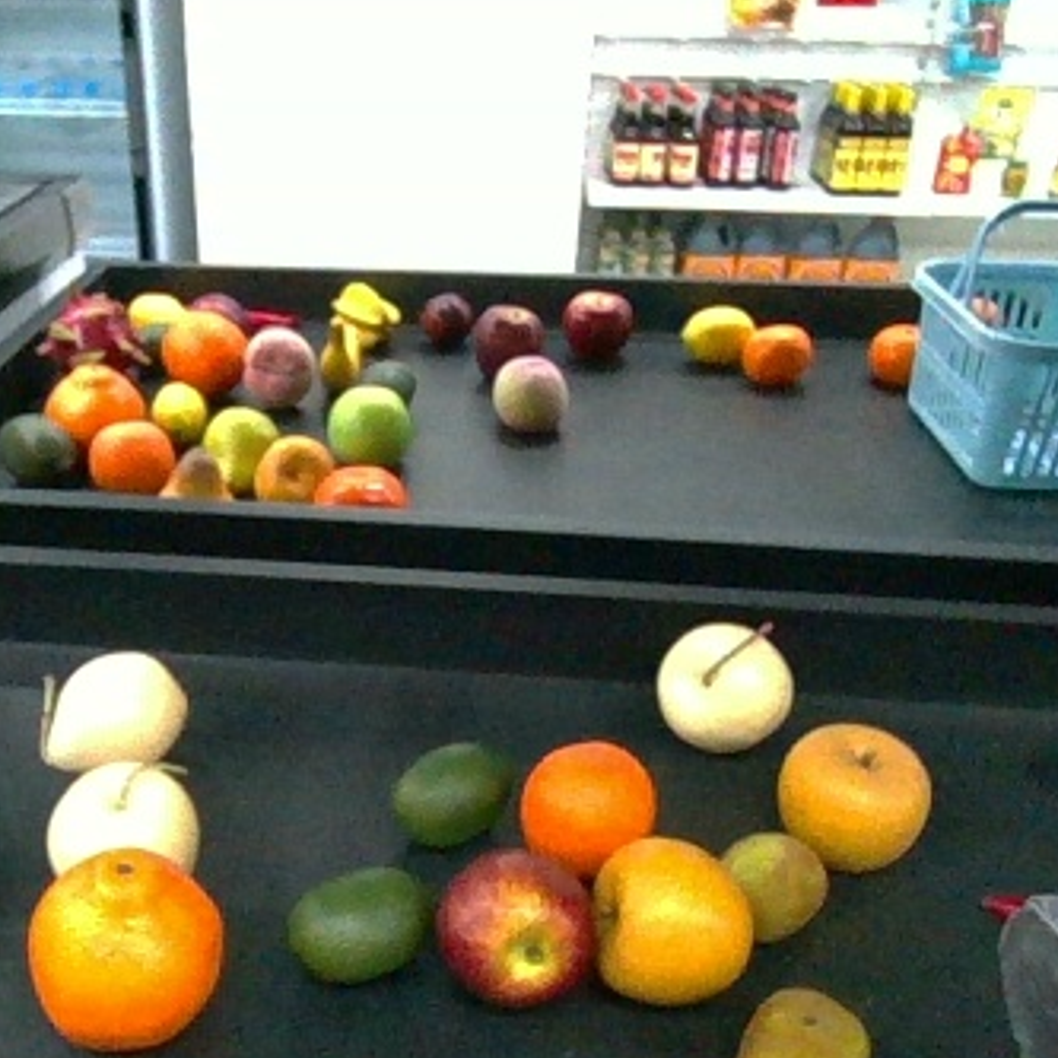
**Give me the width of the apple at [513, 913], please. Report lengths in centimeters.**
7.9 centimeters.

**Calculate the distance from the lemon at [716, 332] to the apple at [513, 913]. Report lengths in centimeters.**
108.1 centimeters.

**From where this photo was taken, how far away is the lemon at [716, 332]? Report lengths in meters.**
1.526 meters.

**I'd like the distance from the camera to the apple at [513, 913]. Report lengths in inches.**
25.4 inches.

